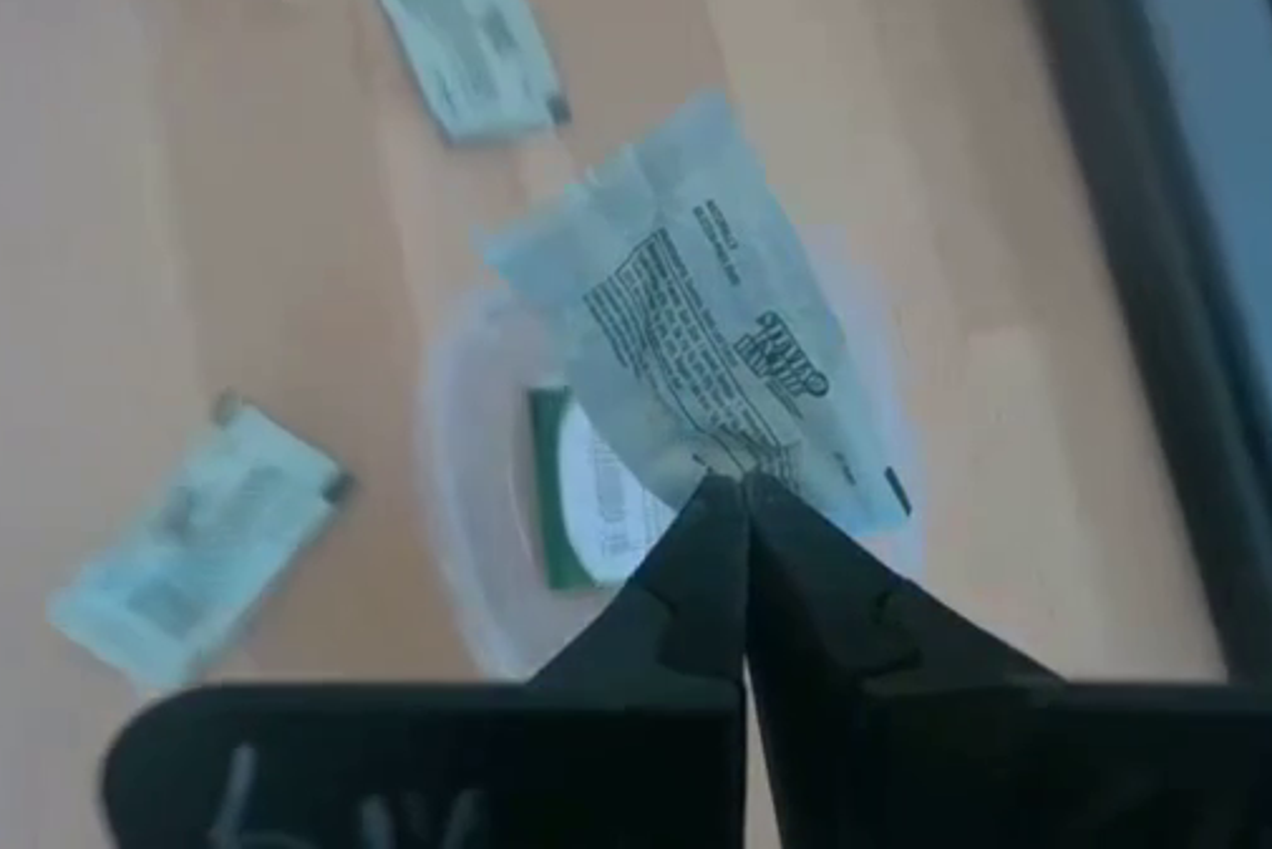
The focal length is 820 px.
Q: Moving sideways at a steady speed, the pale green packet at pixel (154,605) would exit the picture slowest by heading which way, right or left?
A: right
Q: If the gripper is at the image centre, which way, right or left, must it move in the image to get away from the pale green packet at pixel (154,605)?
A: right
